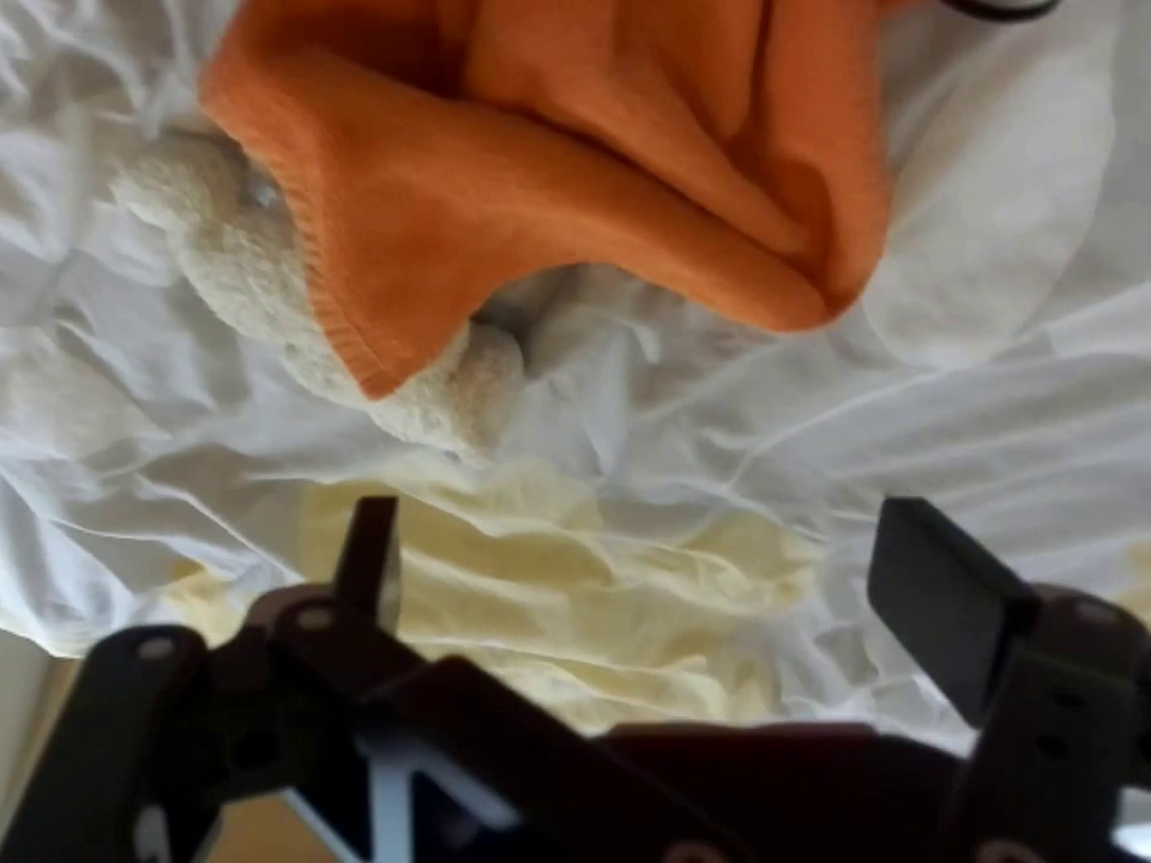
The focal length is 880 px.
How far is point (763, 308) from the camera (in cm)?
35.4
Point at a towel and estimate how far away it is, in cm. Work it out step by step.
Position in the image: (410, 204)
Endpoints: (284, 199), (891, 199)
Apparent span = 891 - 284 = 607 px
True span ≈ 21.7 cm
Distance = focal length × true span / apparent span = 880 × 21.7 / 607 = 31.5 cm
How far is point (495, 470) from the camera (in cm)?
50.0
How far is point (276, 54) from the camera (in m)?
0.259
